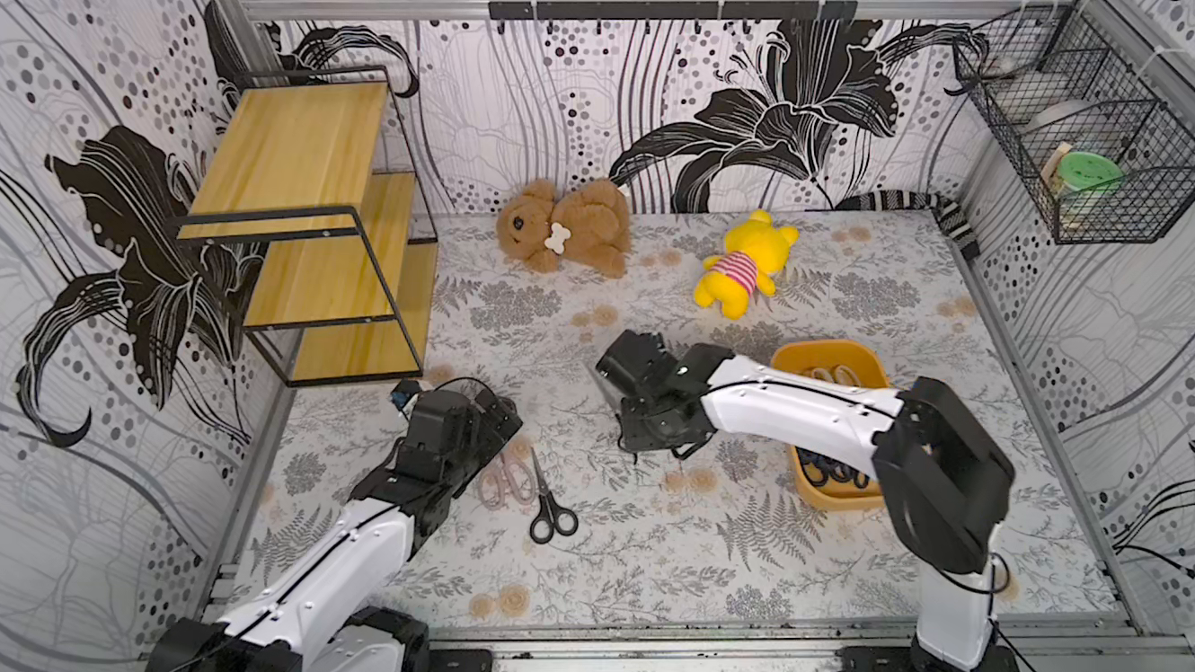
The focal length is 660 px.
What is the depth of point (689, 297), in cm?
111.0
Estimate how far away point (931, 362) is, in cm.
102.5
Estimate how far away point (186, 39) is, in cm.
84.7
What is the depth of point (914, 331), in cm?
108.0
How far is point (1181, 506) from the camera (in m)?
0.787
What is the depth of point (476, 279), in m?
1.149
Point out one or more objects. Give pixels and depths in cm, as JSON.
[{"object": "yellow plush bear", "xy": [756, 252], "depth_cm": 109.3}, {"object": "green lidded jar", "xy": [1081, 170], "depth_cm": 81.2}, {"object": "brown teddy bear", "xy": [588, 230], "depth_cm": 108.0}, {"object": "wooden tiered shelf", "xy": [322, 172], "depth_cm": 80.8}, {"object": "black wire basket", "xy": [1111, 145], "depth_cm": 82.8}]
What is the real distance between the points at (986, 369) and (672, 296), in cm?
50.4
